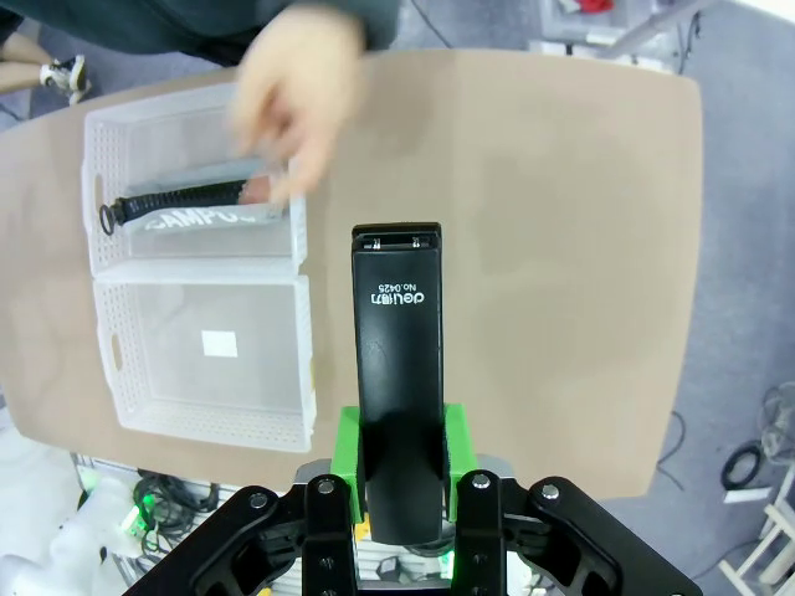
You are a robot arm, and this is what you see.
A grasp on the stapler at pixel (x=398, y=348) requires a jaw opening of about 1.0in.
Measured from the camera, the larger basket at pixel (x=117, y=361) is 21.5in away.
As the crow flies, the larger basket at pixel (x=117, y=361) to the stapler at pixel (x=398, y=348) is 22.7in.
